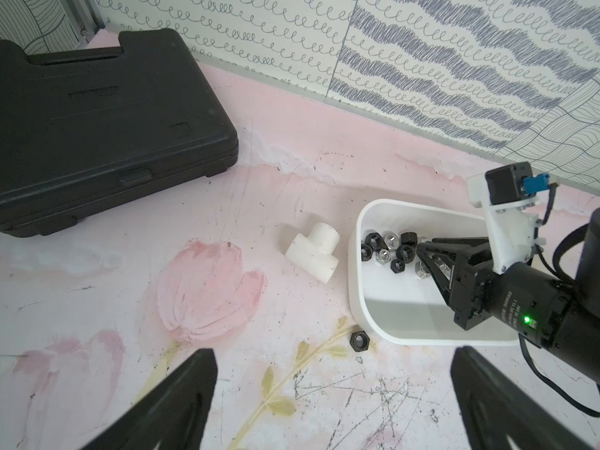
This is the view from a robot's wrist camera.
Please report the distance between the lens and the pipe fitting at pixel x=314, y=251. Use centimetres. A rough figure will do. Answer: 31 centimetres
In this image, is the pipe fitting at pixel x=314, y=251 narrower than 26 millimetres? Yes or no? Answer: no
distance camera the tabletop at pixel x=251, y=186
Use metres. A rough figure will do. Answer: 0.35 metres
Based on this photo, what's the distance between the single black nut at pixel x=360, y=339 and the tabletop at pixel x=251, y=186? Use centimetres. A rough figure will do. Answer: 24 centimetres
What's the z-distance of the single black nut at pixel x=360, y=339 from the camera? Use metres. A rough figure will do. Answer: 0.31 metres
